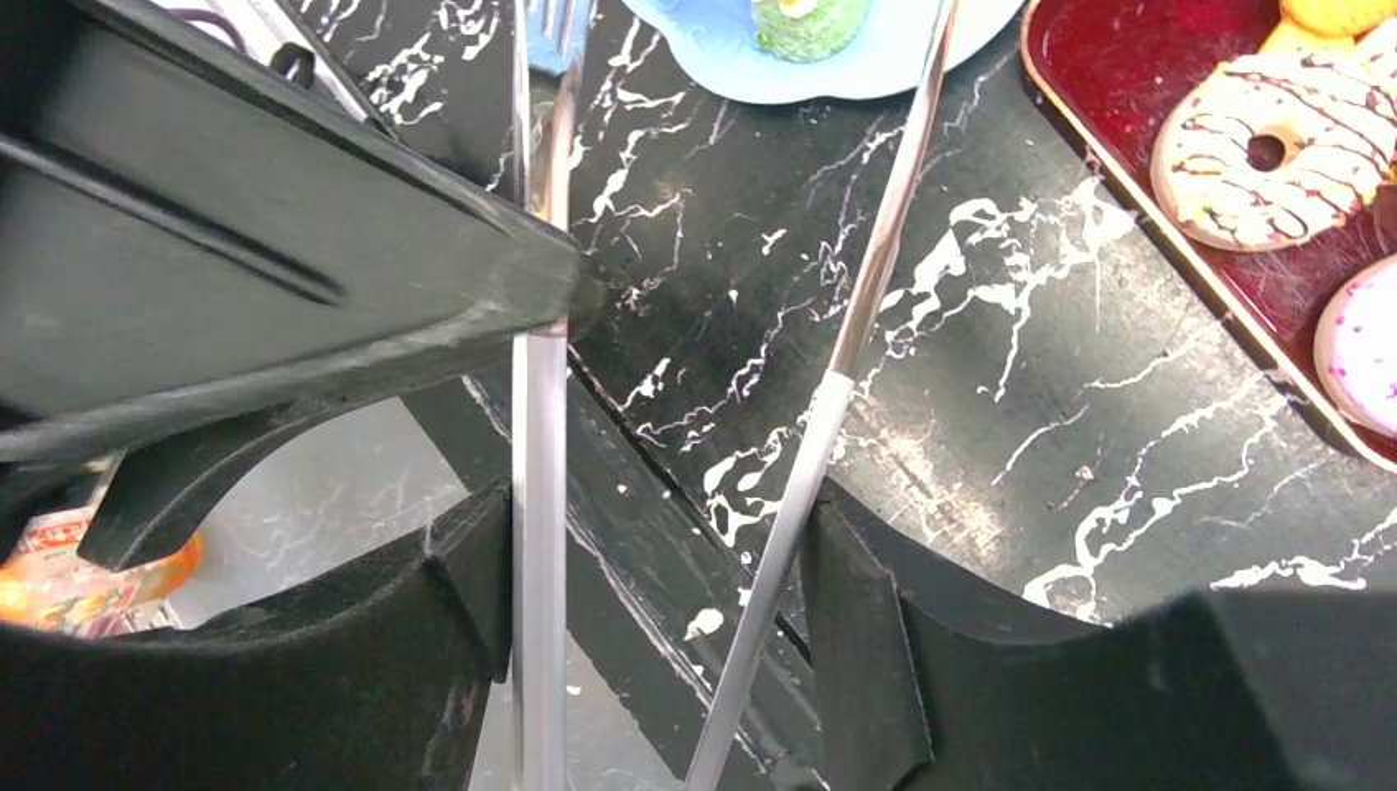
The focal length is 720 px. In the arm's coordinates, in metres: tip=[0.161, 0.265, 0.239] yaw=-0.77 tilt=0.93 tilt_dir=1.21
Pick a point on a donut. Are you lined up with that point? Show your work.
Donut: pixel (1354, 336)
Spot straight below the gripper: (894, 416)
Error right in the image ~ 0.164 m
Error up in the image ~ 0.034 m
Image right, in the arm's axes = (cos(yaw), sin(yaw)) = (cos(-0.77), sin(-0.77)) = (0.718, -0.696)
Image up, in the arm's axes = (-sin(yaw), cos(yaw)) = (0.696, 0.718)
Move = error right * image right + error up * image up = 0.164 * (0.718, -0.696) + 0.034 * (0.696, 0.718) = (0.141, -0.090) m
New position = tip + move = (0.161, 0.265) + (0.141, -0.090) = (0.302, 0.175) m
Distance to move = sqrt(0.141**2 + (-0.090)**2) = 0.167 m
Lined up (within 0.02 m)? 0.167 >= 0.02, so no
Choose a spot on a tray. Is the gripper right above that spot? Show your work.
Tray: pixel (1117, 53)
Spot straight below the gripper: (894, 416)
Error right in the image ~ 0.092 m
Error up in the image ~ 0.152 m
Image right, in the arm's axes = (cos(yaw), sin(yaw)) = (cos(-0.77), sin(-0.77)) = (0.718, -0.696)
Image up, in the arm's axes = (-sin(yaw), cos(yaw)) = (0.696, 0.718)
Move = error right * image right + error up * image up = 0.092 * (0.718, -0.696) + 0.152 * (0.696, 0.718) = (0.172, 0.045) m
New position = tip + move = (0.161, 0.265) + (0.172, 0.045) = (0.333, 0.310) m
Distance to move = sqrt(0.172**2 + 0.045**2) = 0.178 m
Lined up (within 0.02 m)? 0.178 >= 0.02, so no
